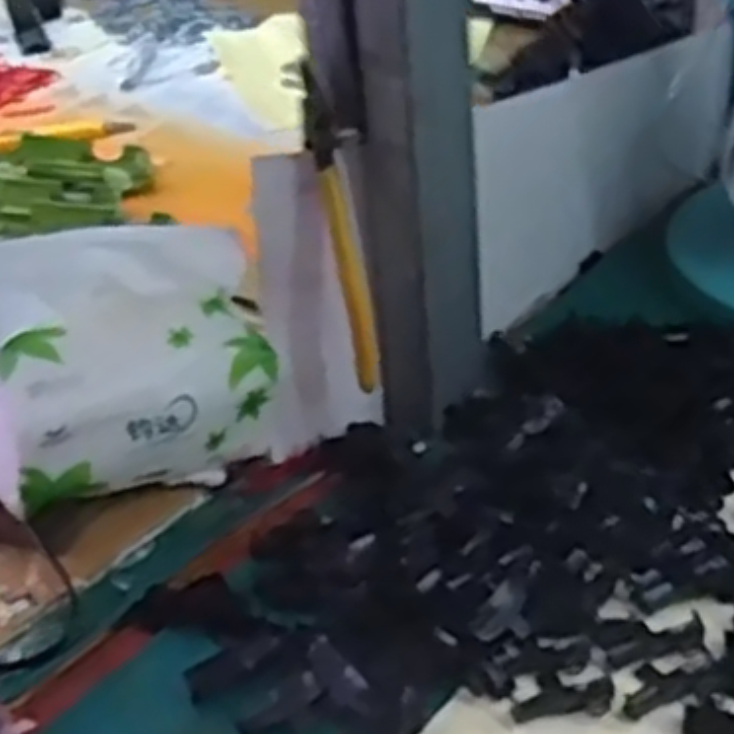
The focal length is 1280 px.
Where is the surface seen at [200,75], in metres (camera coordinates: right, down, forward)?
(-0.149, -0.260, 1.129)

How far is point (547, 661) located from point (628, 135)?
0.371m

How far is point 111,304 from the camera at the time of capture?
23.77 inches

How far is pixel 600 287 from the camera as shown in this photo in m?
0.741

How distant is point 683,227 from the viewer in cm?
76.7

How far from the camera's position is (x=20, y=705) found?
537 millimetres

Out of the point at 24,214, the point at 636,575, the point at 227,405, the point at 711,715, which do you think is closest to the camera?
the point at 711,715

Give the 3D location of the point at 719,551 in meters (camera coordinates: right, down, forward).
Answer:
(0.154, 0.080, 0.564)

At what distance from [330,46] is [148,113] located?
1.707 ft

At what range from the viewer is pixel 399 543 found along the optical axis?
1.902ft

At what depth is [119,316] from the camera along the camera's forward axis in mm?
602

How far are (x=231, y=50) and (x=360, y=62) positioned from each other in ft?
2.013

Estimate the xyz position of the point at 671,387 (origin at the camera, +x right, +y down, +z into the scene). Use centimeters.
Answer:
(15.8, 1.1, 66.6)

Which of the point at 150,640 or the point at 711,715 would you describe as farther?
the point at 150,640

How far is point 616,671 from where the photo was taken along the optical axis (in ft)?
1.704

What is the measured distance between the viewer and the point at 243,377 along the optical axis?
616mm

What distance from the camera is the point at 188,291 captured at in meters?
0.626

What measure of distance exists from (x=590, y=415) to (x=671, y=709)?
186 mm

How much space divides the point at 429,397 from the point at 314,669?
171 millimetres

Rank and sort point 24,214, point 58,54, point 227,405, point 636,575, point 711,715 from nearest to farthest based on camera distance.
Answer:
point 711,715 → point 636,575 → point 227,405 → point 24,214 → point 58,54

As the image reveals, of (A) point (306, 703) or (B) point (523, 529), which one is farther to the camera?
(B) point (523, 529)

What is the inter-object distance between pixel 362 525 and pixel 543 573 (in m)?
0.089

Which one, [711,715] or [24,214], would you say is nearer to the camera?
[711,715]
